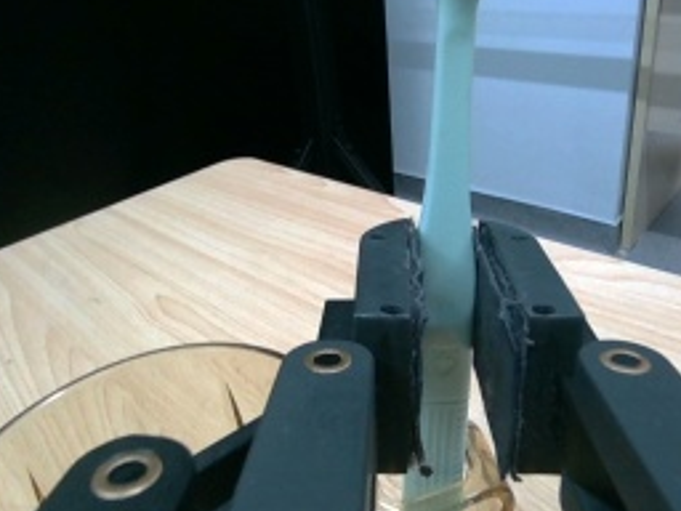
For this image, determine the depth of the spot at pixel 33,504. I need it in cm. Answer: 12.9cm
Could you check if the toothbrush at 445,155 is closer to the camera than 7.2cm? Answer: Nope
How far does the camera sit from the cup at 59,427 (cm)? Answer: 13.2cm
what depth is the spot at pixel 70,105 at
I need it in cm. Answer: 120.6cm
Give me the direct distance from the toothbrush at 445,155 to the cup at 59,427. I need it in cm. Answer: 10.2cm
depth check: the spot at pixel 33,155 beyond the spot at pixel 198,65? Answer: Nope
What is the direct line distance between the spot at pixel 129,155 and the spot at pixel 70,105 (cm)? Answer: 16.1cm
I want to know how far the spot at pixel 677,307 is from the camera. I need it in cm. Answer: 28.3cm
